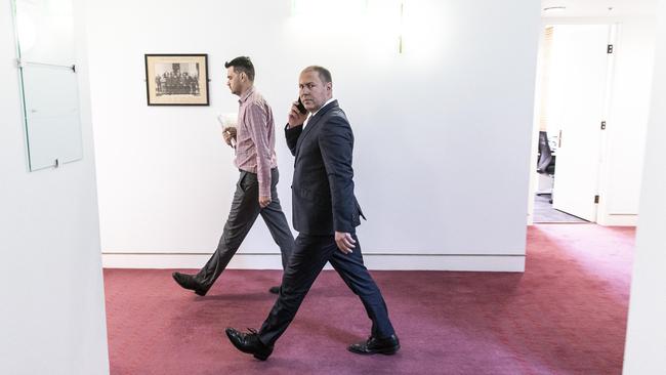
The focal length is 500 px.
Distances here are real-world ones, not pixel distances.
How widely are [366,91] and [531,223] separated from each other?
3326mm

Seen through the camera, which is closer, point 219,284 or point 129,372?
point 129,372

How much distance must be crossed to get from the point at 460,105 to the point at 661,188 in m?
2.79

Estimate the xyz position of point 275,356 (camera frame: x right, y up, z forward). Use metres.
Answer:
(-0.34, -0.98, 2.93)

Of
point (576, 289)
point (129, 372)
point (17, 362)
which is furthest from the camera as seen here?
point (576, 289)

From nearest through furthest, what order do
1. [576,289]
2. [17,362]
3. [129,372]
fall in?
[17,362] < [129,372] < [576,289]

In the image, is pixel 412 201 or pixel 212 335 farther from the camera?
pixel 412 201

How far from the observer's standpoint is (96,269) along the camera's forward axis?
2.31 meters

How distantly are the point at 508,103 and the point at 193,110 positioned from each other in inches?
105

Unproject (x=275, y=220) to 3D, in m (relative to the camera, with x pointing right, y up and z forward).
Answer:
(-0.43, -0.25, 3.71)

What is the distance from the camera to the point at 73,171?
2.08m

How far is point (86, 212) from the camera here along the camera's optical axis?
220cm

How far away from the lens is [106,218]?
443 cm

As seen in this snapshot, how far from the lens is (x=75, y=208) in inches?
82.5

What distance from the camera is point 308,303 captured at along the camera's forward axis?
146 inches

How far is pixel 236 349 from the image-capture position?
118 inches

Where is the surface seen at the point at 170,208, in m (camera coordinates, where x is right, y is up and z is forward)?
(-1.42, -0.18, 4.41)

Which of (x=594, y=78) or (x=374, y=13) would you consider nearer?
(x=374, y=13)

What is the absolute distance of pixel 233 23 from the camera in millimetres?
4148

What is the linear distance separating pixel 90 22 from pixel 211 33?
3.32 ft

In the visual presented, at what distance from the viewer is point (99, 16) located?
4156 mm

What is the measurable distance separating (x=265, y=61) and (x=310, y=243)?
204 centimetres

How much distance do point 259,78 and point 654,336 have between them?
337 centimetres
